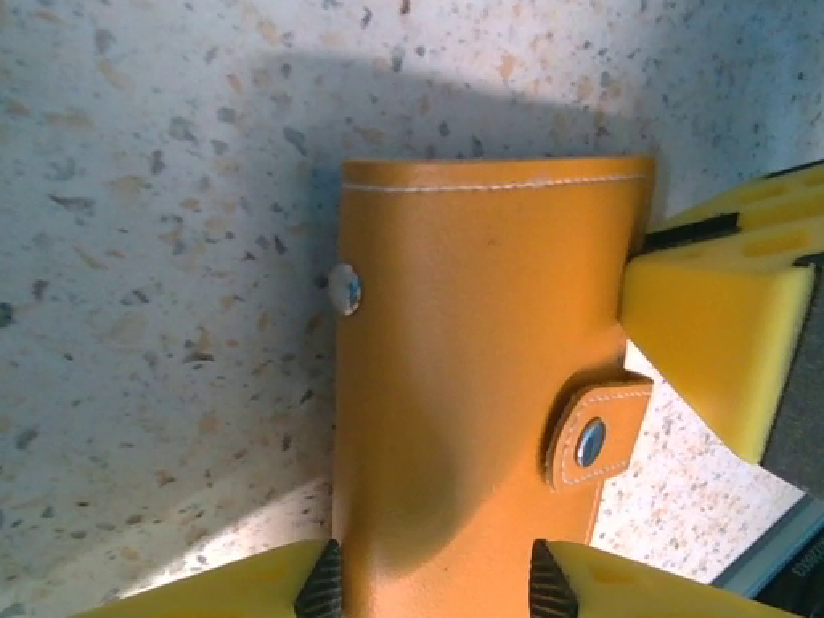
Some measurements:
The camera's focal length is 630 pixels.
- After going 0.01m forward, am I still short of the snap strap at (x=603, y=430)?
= Yes
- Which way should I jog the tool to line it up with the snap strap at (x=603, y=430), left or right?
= right
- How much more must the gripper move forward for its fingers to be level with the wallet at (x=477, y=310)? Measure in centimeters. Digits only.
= 1.3
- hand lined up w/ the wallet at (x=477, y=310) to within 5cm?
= Yes
